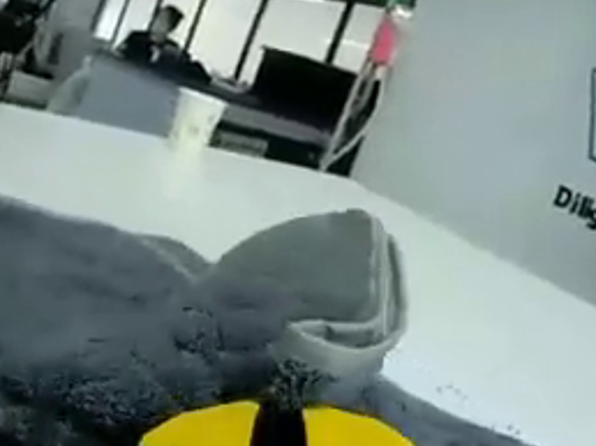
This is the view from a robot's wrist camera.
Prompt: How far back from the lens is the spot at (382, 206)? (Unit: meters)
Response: 0.916m

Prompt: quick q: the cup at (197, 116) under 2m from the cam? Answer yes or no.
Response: yes

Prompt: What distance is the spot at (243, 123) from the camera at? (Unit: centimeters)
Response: 247.8cm

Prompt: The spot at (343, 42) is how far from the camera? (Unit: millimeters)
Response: 3723mm

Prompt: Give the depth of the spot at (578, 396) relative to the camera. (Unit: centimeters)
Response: 34.1cm

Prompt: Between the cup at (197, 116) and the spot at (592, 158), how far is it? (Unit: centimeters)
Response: 219.0cm

